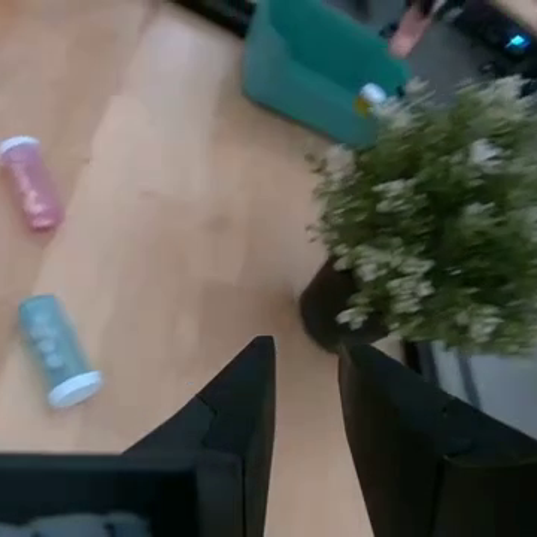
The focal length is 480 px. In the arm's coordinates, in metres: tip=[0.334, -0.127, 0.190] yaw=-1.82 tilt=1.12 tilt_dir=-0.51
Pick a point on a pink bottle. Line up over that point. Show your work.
Pink bottle: pixel (20, 149)
Where the gripper would land: (95, 529)
Error right in the image ~ -0.103 m
Error up in the image ~ 0.212 m
Image right, in the arm's axes = (cos(yaw), sin(yaw)) = (cos(-1.82), sin(-1.82)) = (-0.247, -0.969)
Image up, in the arm's axes = (-sin(yaw), cos(yaw)) = (0.969, -0.247)
Move = error right * image right + error up * image up = -0.103 * (-0.247, -0.969) + 0.212 * (0.969, -0.247) = (0.231, 0.047) m
Target = tip + move = (0.334, -0.127) + (0.231, 0.047) = (0.565, -0.080) m
Length of the move = sqrt(0.231**2 + 0.047**2) = 0.236 m
Already lined up (within 0.02 m)? 0.236 >= 0.02, so no
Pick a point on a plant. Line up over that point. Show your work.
Plant: pixel (467, 208)
Where the gripper would land: (95, 529)
Error right in the image ~ 0.120 m
Error up in the image ~ 0.128 m
Image right, in the arm's axes = (cos(yaw), sin(yaw)) = (cos(-1.82), sin(-1.82)) = (-0.247, -0.969)
Image up, in the arm's axes = (-sin(yaw), cos(yaw)) = (0.969, -0.247)
Move = error right * image right + error up * image up = 0.120 * (-0.247, -0.969) + 0.128 * (0.969, -0.247) = (0.094, -0.148) m
Target = tip + move = (0.334, -0.127) + (0.094, -0.148) = (0.428, -0.275) m
Length of the move = sqrt(0.094**2 + (-0.148)**2) = 0.175 m
Already lined up (within 0.02 m)? 0.175 >= 0.02, so no
